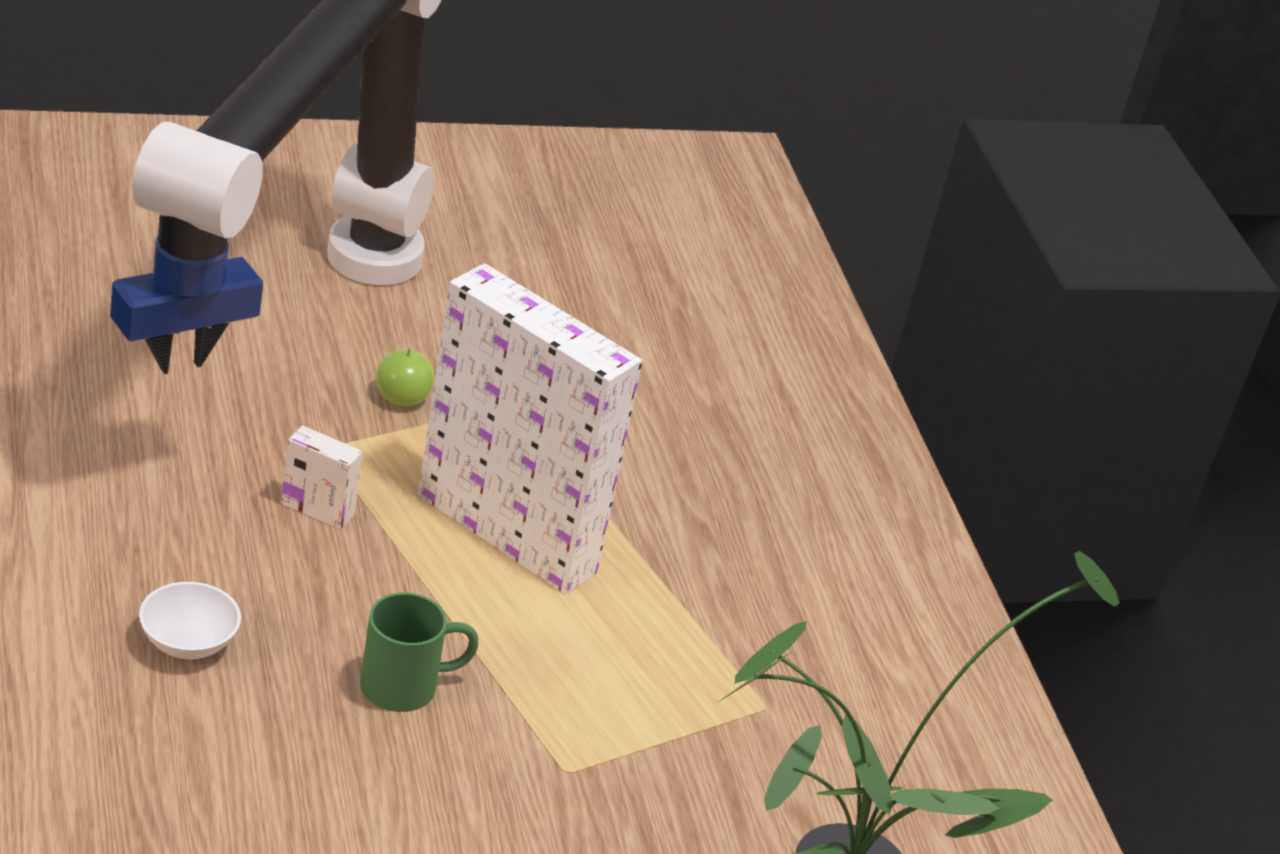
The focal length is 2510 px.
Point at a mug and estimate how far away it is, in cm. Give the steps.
Pixel: (408, 651)
Opposite edges: (374, 703), (439, 606)
Apparent size = √((439 - 374)² + (703 - 606)²) = 117 px
True size ≈ 11.0 cm
Distance from the camera = focal length × true size / apparent size = 2510 × 11.0 / 117 = 236.0 cm
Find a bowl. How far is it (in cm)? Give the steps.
Pixel: (189, 619)
Opposite edges: (140, 620), (240, 620)
Apparent size = 240 - 140 = 100 px
True size ≈ 9.4 cm
Distance from the camera = focal length × true size / apparent size = 2510 × 9.4 / 100 = 235.9 cm
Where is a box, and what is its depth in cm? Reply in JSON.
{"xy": [527, 426], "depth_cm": 249.0}
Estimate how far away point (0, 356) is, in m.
2.708
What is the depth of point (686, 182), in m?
3.230
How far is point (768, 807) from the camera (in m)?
2.133
